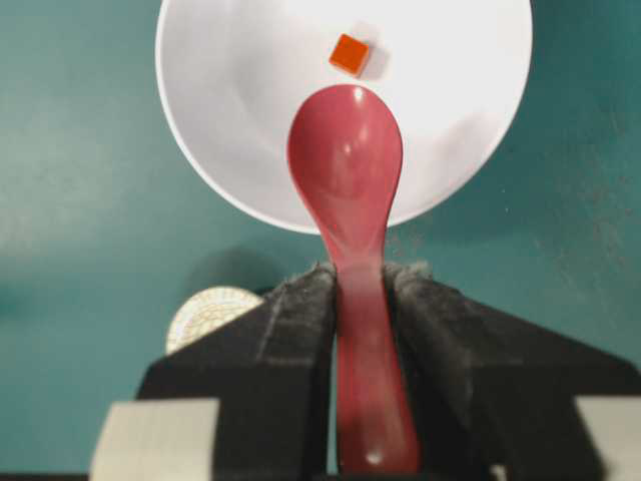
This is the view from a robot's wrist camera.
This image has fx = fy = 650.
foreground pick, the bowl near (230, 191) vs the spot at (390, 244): The bowl near (230, 191)
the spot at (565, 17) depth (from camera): 30.4 cm
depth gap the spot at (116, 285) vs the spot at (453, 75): 5.9 cm
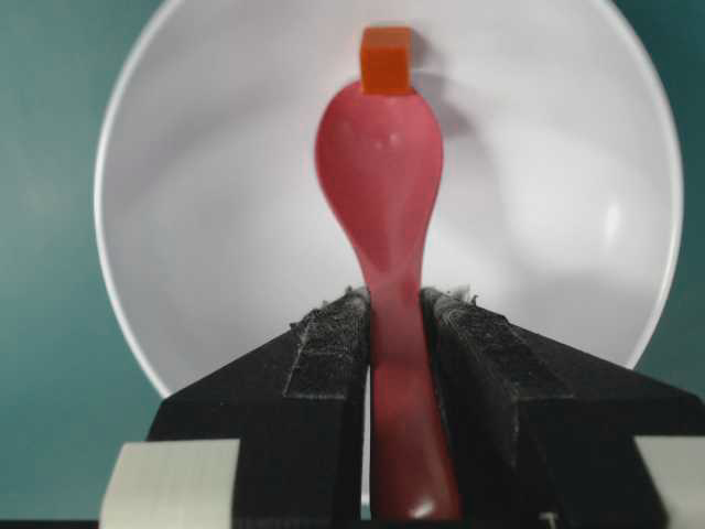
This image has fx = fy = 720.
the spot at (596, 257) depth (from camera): 20.1 cm
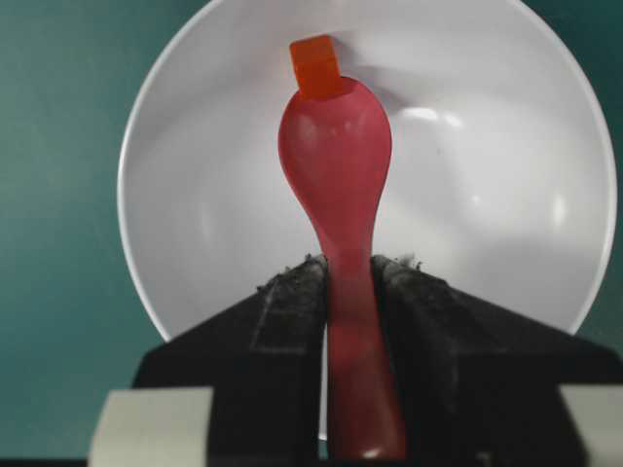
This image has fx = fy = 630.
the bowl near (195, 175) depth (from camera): 23.1 cm
